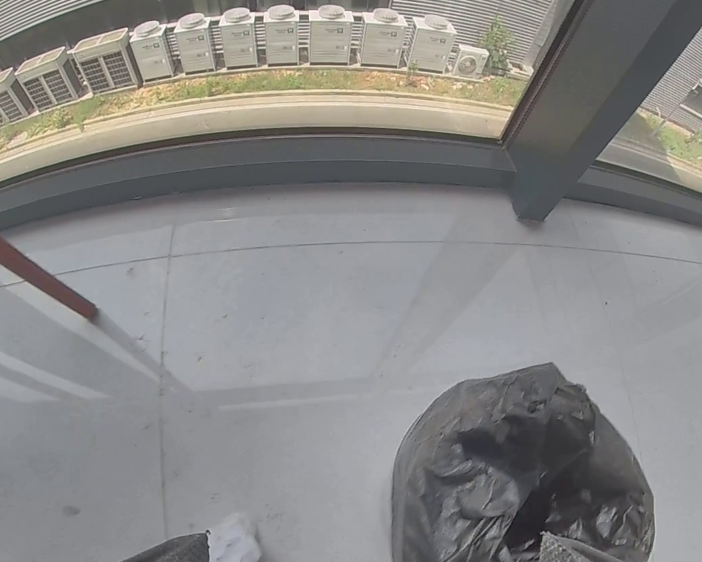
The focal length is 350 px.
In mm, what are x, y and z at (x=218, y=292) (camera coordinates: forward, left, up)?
(539, 207, -13)

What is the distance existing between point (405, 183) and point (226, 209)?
33.2 centimetres

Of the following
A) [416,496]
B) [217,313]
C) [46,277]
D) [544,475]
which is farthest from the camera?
[217,313]

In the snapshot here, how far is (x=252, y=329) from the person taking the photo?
51.5 cm

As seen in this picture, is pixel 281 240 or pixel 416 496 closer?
pixel 416 496

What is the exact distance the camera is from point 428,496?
21.2 centimetres

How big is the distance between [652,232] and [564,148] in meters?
0.462

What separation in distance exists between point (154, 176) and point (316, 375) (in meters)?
0.445

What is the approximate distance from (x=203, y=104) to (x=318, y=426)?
564 millimetres

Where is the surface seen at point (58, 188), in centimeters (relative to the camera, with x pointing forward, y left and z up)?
(56.1, 54.0, 20.3)

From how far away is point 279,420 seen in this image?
1.486ft

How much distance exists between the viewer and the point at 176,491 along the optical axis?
1.284 ft

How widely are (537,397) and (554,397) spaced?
0.020 m

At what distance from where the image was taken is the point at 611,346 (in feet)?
1.843

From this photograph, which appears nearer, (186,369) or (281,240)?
(186,369)

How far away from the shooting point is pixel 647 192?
737mm

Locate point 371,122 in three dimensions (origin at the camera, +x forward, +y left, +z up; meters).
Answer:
(0.666, -0.037, 0.301)

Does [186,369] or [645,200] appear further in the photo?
[645,200]

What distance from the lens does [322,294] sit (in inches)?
21.74

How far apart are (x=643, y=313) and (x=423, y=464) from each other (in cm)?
68.4

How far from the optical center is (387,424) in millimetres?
463

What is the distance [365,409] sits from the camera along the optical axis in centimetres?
47.1

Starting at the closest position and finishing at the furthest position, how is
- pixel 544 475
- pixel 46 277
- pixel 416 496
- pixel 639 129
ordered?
pixel 416 496
pixel 544 475
pixel 46 277
pixel 639 129
